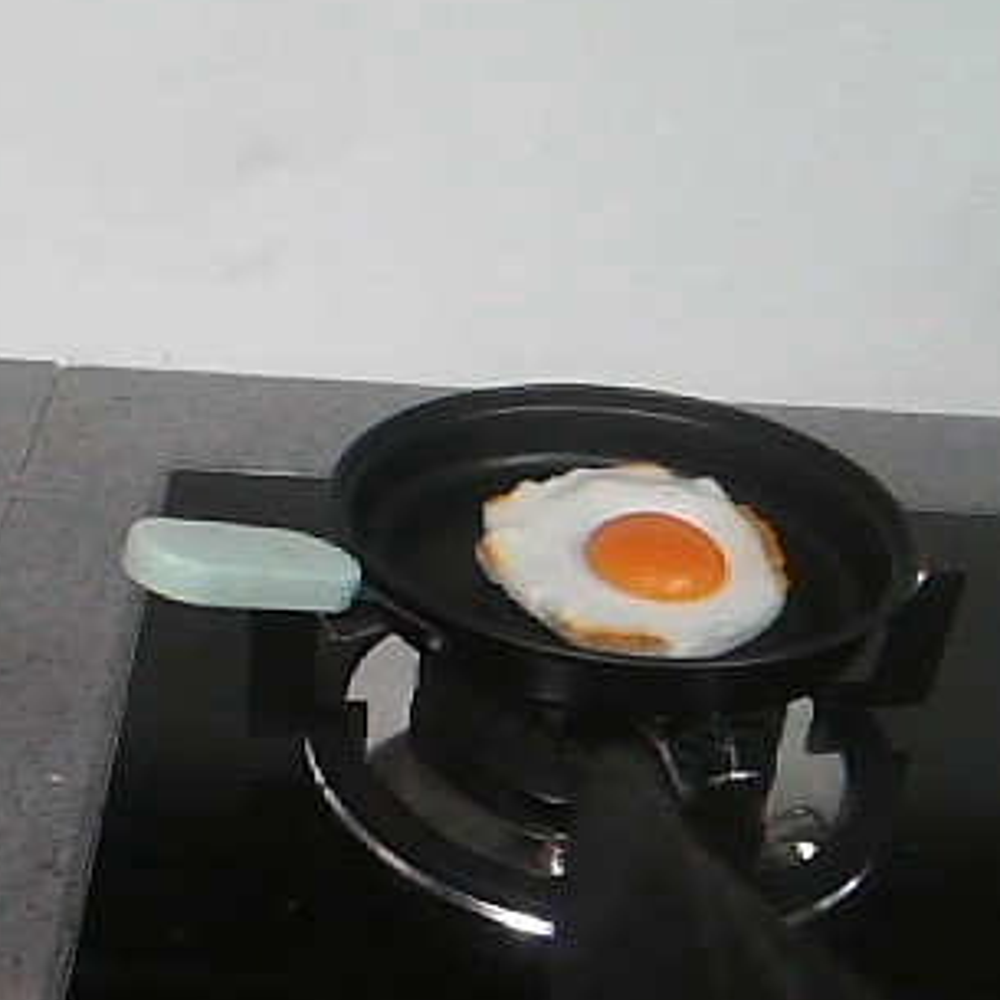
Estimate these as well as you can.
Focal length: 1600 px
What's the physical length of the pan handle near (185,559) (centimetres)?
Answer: 6.1 centimetres.
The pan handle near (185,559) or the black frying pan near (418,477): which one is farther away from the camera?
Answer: The black frying pan.
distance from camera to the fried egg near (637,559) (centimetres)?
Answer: 46.1 centimetres.
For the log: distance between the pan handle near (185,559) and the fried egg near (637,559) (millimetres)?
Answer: 151 millimetres.
